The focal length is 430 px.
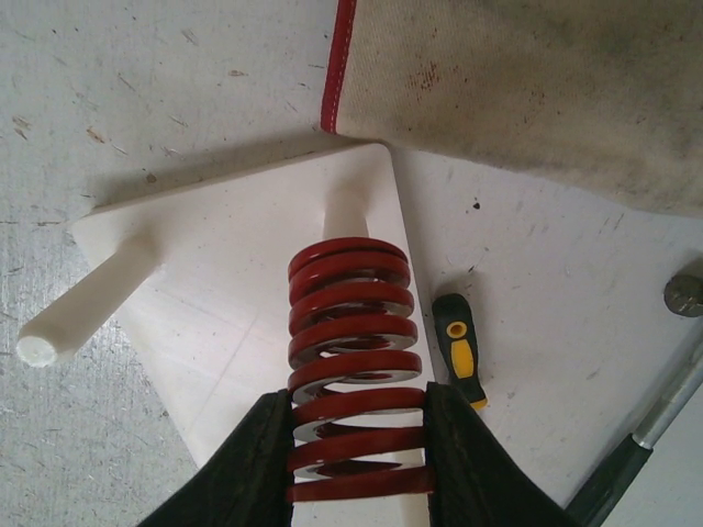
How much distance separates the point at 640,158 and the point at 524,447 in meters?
0.157

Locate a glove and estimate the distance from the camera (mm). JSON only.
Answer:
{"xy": [527, 77], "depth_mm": 138}

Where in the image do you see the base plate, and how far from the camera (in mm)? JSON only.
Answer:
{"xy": [221, 318], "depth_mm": 182}

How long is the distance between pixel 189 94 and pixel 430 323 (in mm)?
134

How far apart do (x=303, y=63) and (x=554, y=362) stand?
0.174m

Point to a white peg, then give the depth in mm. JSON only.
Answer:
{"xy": [348, 214], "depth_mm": 143}

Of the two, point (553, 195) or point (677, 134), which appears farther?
point (553, 195)

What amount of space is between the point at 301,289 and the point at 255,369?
0.330 feet

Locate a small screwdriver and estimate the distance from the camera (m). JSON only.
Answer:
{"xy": [460, 349], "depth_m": 0.182}

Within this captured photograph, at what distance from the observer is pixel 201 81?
0.148 m

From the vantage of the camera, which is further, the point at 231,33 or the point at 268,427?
the point at 231,33

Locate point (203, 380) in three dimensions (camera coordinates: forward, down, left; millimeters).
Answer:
(190, 53, 65)

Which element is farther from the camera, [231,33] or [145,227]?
[145,227]

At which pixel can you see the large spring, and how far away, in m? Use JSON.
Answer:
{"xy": [349, 331], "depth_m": 0.091}

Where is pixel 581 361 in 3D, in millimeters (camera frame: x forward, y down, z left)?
(205, 48, -113)

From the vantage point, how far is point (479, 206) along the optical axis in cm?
17.1

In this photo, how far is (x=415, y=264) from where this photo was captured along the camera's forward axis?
18.0 centimetres

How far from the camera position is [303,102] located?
0.152m

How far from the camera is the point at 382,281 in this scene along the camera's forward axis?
103 millimetres

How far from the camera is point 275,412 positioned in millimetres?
79

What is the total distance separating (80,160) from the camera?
157 millimetres

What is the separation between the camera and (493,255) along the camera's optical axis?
0.591ft
